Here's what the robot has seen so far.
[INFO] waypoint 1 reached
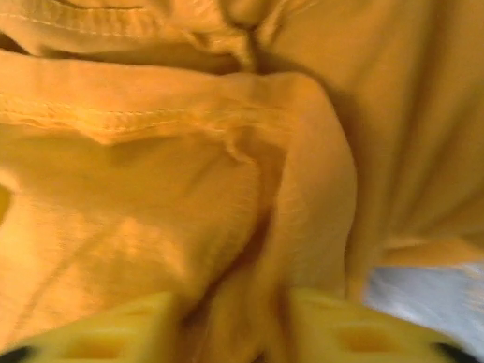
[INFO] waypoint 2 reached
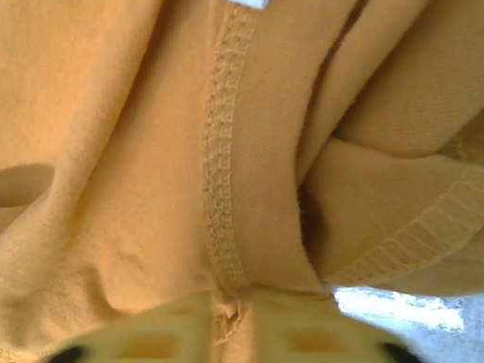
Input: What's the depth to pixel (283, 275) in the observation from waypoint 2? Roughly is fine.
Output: 0.09 m.
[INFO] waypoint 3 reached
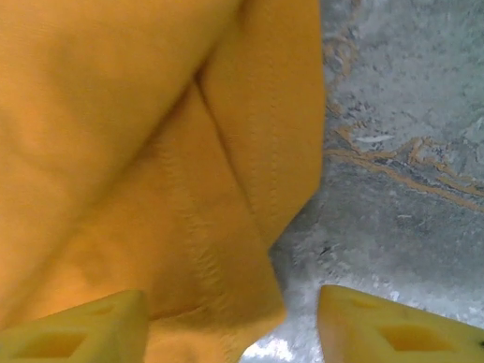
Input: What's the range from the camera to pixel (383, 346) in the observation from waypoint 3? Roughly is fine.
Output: Close to 0.06 m.
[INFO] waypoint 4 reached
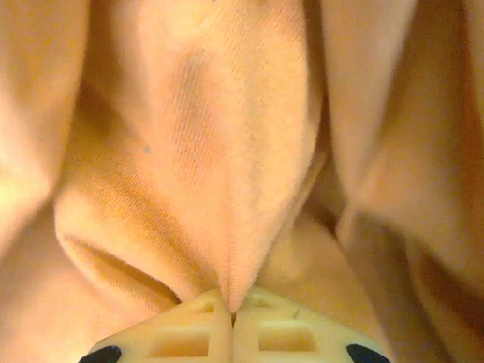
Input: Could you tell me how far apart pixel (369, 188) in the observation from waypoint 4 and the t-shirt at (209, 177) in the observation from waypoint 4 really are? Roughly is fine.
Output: Close to 0.04 m.
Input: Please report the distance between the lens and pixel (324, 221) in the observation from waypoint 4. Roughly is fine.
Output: The camera is 0.10 m from pixel (324, 221) in the observation from waypoint 4.
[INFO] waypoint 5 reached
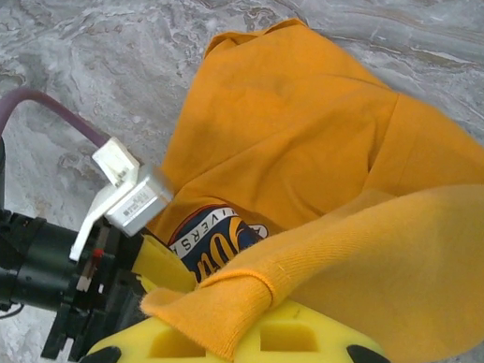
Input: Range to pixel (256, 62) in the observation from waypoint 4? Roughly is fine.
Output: Looks like 0.07 m.
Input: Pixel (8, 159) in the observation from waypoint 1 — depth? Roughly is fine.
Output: Roughly 0.10 m.
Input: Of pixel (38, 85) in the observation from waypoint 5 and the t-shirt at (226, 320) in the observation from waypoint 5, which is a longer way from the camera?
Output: Pixel (38, 85) in the observation from waypoint 5 is the farther one.
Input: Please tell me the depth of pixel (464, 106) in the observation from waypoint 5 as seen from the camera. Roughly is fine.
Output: Depth: 0.40 m.
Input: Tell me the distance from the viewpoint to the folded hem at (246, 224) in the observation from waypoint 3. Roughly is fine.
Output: It's 0.11 m away.
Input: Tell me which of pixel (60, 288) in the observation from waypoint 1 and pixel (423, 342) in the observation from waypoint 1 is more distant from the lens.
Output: Pixel (60, 288) in the observation from waypoint 1 is the more distant one.
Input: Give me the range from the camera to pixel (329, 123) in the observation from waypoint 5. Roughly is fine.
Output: 0.37 m or so.
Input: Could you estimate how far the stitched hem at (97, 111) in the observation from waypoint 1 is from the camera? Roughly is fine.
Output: I'd say 0.09 m.
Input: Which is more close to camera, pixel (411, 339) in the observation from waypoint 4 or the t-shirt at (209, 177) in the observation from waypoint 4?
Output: That's the t-shirt at (209, 177) in the observation from waypoint 4.
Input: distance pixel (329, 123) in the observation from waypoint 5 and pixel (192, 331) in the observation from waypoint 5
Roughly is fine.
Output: I get 0.33 m.
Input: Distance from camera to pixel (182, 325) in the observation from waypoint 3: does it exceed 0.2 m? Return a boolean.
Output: false
